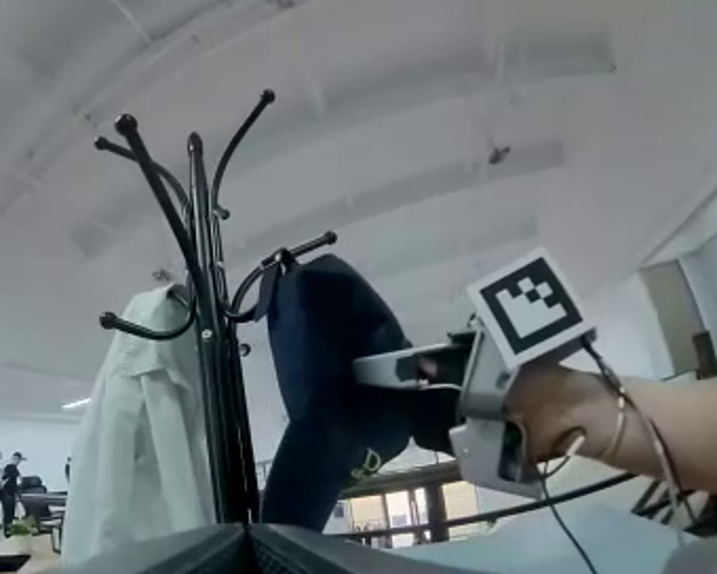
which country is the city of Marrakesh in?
Morocco

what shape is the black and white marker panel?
Square

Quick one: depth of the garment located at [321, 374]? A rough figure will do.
In this image, the depth of the garment located at [321, 374] is roughly 1 foot.

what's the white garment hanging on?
A black coat rack

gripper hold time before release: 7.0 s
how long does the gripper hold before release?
It holds for 7.0 s before release.

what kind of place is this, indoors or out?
It's indoors, in a large room with a pale ceiling.

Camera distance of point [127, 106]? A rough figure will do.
Along the camera's viewing axis, point [127, 106] is 6 feet out.

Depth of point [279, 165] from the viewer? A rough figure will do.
The depth of point [279, 165] is 10 feet.

